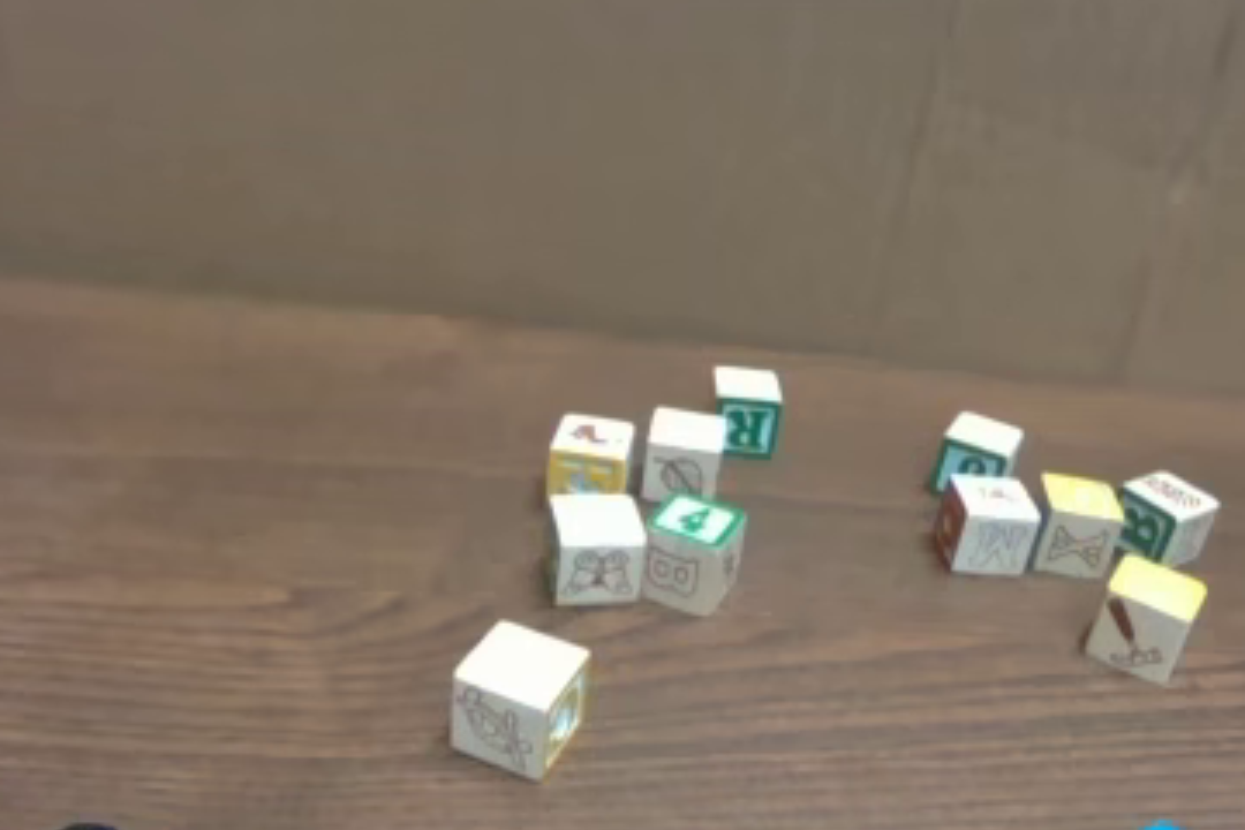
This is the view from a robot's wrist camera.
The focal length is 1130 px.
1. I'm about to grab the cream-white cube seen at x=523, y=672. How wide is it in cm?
~4.0 cm.
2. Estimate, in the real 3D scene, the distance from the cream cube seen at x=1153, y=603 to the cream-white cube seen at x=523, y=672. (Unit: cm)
~22.6 cm.
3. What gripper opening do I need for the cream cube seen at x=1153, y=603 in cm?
~3.0 cm.
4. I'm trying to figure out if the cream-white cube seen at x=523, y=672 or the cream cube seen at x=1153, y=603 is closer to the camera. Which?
The cream-white cube.
